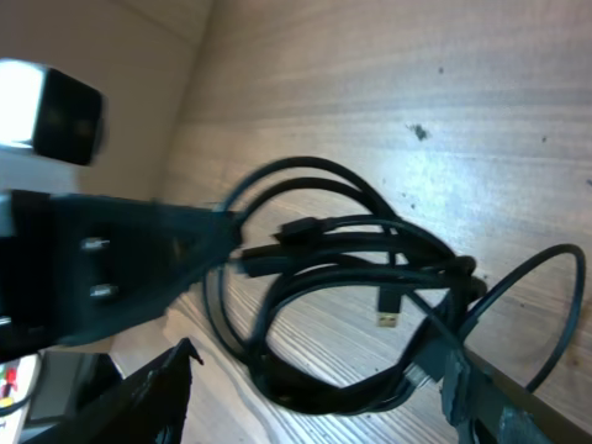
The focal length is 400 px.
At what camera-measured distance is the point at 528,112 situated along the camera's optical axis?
1.014 feet

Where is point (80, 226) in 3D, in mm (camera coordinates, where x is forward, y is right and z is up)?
(174, -90, -2)

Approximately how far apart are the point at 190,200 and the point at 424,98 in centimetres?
47.2

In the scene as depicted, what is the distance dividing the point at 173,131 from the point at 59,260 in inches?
28.58

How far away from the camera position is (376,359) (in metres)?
0.373

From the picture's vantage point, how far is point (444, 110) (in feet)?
1.210

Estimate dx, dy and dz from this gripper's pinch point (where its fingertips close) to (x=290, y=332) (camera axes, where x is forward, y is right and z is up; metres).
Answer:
(0.373, -0.012, -0.094)

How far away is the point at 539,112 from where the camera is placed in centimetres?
30.3

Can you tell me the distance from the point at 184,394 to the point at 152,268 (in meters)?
0.096

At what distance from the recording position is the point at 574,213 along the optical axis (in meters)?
0.271

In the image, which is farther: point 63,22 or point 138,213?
point 63,22

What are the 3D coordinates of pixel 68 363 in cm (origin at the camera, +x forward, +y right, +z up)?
(207.3, -113.7, -70.9)

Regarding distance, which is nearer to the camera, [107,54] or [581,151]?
[581,151]

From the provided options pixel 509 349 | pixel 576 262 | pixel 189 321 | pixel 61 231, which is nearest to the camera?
pixel 61 231

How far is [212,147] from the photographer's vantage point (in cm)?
70.5

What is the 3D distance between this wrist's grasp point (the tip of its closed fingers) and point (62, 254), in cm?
13.2

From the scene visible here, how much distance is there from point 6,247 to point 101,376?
233.0 cm

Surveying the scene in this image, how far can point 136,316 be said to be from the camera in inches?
7.24

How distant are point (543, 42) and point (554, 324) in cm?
22.4

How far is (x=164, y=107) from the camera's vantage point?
2.738 ft

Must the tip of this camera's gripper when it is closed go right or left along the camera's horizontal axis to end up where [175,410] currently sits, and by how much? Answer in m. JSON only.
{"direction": "left", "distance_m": 0.032}

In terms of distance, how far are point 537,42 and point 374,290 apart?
0.848 ft

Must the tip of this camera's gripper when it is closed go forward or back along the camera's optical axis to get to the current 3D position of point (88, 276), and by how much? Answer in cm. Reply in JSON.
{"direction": "forward", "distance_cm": 7.9}

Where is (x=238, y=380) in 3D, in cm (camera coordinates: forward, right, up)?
(52.2, -7.3, -20.5)

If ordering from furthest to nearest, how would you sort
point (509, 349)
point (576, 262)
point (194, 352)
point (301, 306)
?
point (194, 352)
point (301, 306)
point (509, 349)
point (576, 262)

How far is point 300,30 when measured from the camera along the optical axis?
57.6 cm

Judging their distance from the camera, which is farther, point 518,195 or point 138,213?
point 518,195
